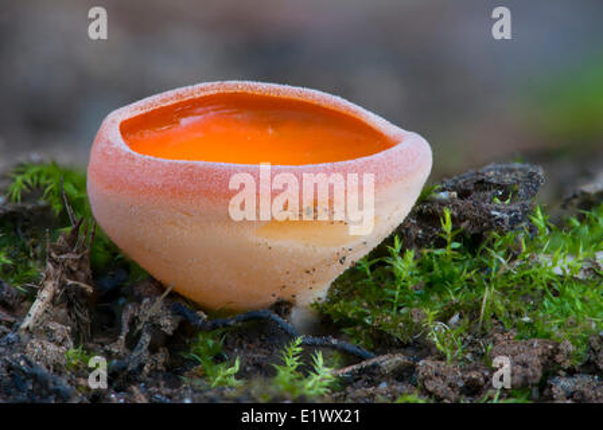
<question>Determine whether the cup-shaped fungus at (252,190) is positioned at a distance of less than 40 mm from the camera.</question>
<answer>no</answer>
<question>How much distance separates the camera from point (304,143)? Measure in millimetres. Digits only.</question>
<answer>102</answer>
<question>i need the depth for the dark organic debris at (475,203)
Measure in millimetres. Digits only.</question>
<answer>100</answer>
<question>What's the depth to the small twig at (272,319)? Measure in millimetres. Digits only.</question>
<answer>89</answer>
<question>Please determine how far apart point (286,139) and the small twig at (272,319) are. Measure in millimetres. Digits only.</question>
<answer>21</answer>
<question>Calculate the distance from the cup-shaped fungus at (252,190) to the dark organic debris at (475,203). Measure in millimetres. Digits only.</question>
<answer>29</answer>
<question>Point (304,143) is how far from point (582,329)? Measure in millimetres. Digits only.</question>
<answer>32</answer>
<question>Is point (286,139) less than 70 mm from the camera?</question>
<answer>no</answer>
